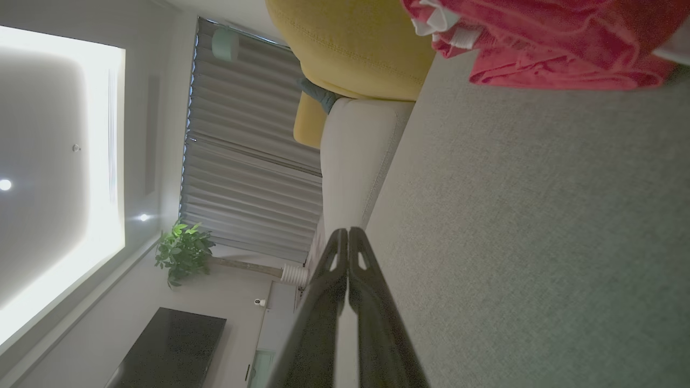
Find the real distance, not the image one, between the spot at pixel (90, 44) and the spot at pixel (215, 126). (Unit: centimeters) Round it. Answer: around 158 cm
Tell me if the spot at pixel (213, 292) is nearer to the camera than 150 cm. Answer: no
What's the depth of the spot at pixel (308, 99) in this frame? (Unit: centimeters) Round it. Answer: around 262 cm
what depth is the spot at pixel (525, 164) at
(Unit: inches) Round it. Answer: around 7 in
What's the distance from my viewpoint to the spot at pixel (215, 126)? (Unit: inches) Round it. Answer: around 141 in
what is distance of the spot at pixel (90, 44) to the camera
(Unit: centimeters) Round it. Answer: around 204 cm
